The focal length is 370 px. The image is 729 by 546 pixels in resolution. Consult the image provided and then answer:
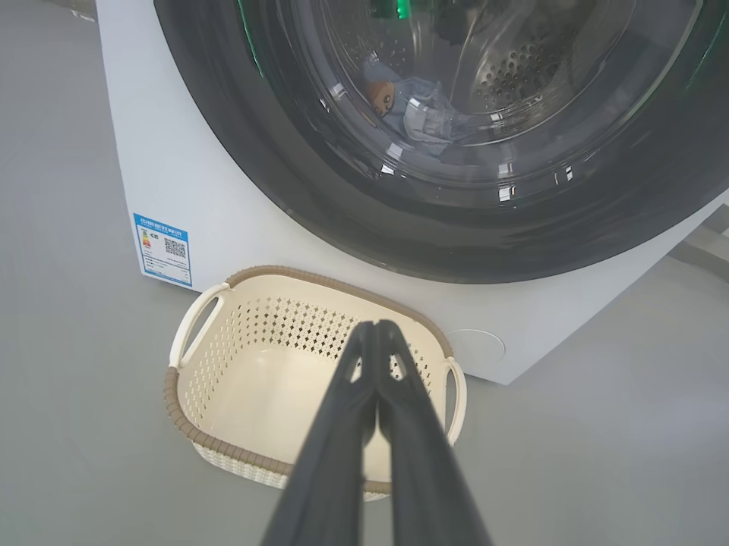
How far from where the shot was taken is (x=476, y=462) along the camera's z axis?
0.469 metres

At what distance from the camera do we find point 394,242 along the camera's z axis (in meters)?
0.350

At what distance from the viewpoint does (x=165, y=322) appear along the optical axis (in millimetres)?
488

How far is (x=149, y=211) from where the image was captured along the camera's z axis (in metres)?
0.416

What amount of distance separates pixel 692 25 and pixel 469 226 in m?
0.207

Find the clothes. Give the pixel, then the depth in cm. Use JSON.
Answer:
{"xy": [414, 114], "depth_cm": 36.9}

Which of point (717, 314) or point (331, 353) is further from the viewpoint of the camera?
point (717, 314)

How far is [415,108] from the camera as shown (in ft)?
1.214

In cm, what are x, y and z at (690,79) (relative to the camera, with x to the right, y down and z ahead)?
(22.7, -13.5, 23.3)

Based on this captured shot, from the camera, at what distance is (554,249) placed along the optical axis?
1.053 feet

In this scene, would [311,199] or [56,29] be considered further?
[56,29]

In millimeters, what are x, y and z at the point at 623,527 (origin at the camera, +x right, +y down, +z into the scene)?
(339, 335, 459)

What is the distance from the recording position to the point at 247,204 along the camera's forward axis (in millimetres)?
390

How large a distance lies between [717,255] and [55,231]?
1.658 m

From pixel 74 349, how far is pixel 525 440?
1.898 ft

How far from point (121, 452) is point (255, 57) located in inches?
15.29

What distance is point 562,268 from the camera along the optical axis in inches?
13.26

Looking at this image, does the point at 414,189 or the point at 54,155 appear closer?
the point at 414,189
